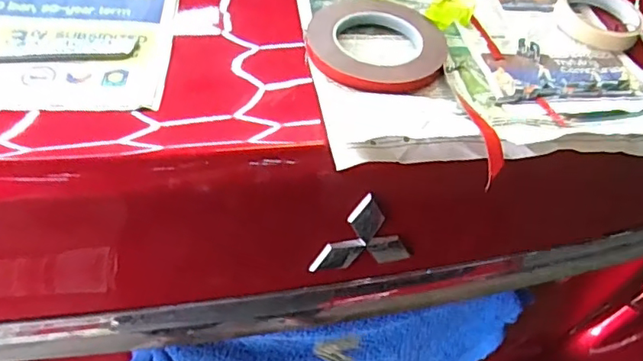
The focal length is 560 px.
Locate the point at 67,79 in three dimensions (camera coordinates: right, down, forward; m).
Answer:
(-0.203, -0.081, 0.466)

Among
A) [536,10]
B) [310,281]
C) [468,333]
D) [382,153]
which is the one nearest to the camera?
[382,153]

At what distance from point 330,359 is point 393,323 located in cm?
8.4

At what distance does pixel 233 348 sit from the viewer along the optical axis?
23.39 inches

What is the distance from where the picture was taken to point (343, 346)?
623mm

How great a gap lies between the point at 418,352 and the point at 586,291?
244 mm

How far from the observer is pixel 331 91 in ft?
1.543

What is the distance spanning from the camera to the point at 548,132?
0.445 m

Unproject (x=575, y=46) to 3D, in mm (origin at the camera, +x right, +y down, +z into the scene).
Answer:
(257, -135, 558)

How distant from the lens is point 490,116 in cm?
45.3

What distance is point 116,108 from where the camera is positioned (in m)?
0.444

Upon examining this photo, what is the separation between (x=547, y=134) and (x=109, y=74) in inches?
14.05

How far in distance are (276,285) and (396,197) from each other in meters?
0.137

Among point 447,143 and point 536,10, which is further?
point 536,10

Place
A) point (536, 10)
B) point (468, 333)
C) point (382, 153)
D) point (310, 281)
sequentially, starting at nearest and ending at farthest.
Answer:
point (382, 153)
point (310, 281)
point (536, 10)
point (468, 333)

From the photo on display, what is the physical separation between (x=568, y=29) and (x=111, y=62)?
445 millimetres

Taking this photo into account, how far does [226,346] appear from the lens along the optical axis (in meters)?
0.591

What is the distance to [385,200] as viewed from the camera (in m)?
0.474

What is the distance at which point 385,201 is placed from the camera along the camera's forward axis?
0.475 meters

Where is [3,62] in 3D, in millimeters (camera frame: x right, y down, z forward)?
(-258, -96, 474)

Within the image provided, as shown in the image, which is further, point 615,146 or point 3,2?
point 3,2

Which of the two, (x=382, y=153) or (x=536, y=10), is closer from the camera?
(x=382, y=153)

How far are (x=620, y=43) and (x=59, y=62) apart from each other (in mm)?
531
